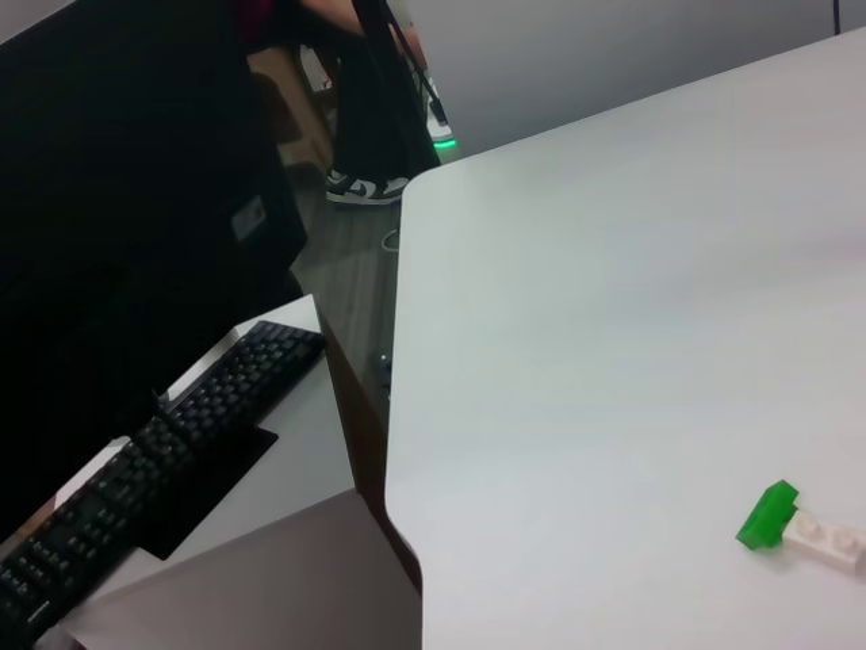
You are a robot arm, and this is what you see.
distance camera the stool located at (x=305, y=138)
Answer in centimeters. The camera is 241.3 centimeters from the stool located at (x=305, y=138).
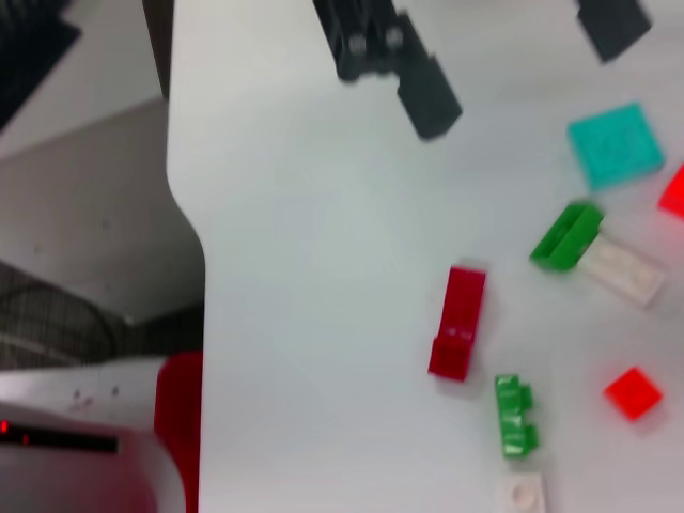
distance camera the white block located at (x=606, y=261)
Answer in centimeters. The camera is 26.7 centimeters from the white block located at (x=606, y=261).
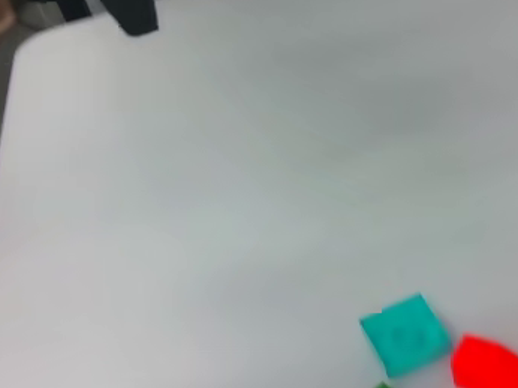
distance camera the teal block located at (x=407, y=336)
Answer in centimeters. The camera is 39.8 centimeters from the teal block located at (x=407, y=336).
